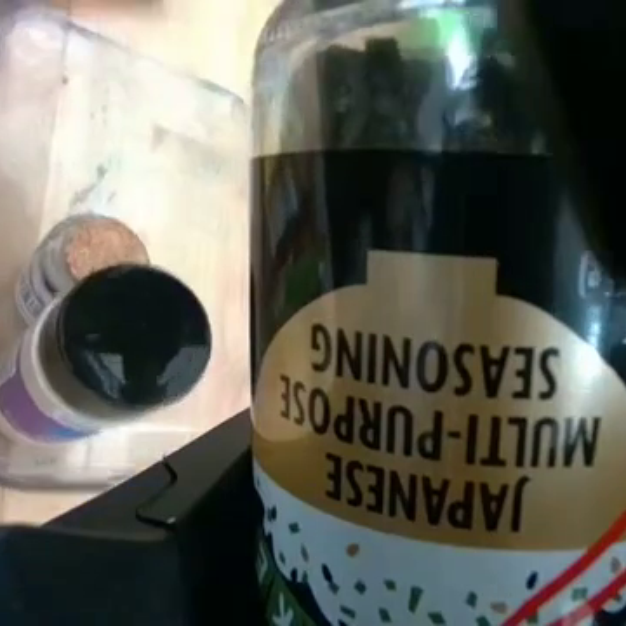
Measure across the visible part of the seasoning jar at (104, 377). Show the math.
True size: about 3.9 cm
Edges: (65, 296), (126, 423)
Size in pixels = sqrt((126 - 65)^2 + (423 - 296)^2) = 141 px
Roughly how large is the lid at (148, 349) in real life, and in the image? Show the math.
True size: about 4.2 cm
Edges: (81, 282), (189, 390)
Size in pixels = sqrt((189 - 81)^2 + (390 - 282)^2) = 153 px
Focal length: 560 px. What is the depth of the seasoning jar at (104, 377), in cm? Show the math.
Depth = focal length * true size / size in pixels = 560 * 3.9 / 141 = 15.5 cm
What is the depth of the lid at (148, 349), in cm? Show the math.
Depth = focal length * true size / size in pixels = 560 * 4.2 / 153 = 15.4 cm
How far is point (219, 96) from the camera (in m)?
0.344
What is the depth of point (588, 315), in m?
0.053
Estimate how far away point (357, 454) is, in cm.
5.7
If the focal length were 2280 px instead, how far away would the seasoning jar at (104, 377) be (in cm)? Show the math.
Depth = focal length * true size / size in pixels = 2280 * 3.9 / 141 = 63.1 cm
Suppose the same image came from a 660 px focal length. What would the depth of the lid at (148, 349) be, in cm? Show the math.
Depth = focal length * true size / size in pixels = 660 * 4.2 / 153 = 18.1 cm
